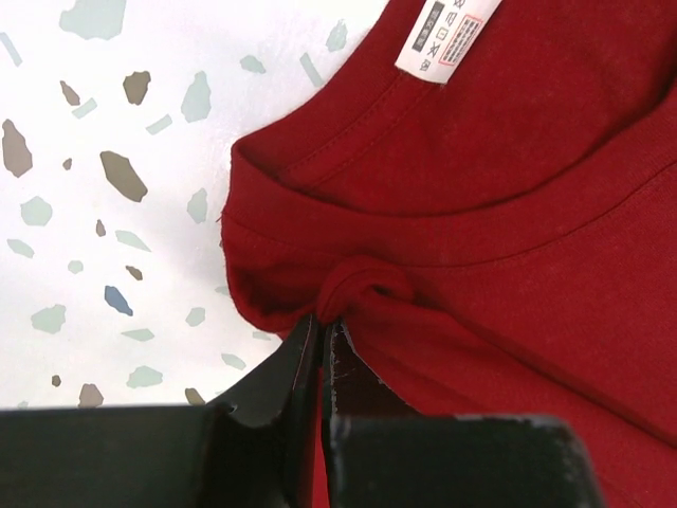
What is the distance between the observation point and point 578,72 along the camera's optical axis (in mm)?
123

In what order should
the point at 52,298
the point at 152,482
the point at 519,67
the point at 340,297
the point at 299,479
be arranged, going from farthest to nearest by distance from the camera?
the point at 52,298 > the point at 340,297 > the point at 519,67 > the point at 299,479 > the point at 152,482

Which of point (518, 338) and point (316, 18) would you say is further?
point (518, 338)

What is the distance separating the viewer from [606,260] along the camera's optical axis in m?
0.14

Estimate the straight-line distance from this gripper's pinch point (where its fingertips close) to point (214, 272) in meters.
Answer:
0.05

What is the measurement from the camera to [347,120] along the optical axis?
132 mm

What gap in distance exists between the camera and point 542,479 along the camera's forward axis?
0.03 metres

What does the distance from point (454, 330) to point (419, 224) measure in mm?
44

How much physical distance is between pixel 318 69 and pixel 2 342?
0.19 metres

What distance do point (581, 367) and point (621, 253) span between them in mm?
49

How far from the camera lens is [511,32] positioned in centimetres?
11.9

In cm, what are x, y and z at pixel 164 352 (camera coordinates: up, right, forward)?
(-4.3, -8.1, 18.4)

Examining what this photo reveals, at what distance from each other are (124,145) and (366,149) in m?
0.09

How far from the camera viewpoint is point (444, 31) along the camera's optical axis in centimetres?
10.9

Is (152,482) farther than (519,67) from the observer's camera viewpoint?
No

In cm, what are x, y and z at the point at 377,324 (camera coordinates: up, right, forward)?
(-2.6, 1.2, 16.0)

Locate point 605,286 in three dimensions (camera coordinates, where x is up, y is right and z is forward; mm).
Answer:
(-10, 93, 147)

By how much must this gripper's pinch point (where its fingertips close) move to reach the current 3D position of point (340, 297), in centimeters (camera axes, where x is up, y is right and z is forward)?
(0.9, 0.6, 0.4)

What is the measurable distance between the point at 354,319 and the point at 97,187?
0.362 ft

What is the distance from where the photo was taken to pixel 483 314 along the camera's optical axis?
0.15 m

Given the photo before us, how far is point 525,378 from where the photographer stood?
6.39 inches

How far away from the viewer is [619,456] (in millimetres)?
168

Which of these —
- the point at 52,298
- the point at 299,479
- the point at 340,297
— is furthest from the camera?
the point at 52,298

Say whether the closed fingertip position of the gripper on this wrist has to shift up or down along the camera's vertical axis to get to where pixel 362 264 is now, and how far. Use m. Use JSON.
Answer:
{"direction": "up", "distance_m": 0.022}

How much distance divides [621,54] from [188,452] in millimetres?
148

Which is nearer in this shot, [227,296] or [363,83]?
[363,83]

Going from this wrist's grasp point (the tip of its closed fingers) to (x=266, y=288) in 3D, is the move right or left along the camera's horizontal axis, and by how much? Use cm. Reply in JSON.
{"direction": "left", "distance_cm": 2.3}
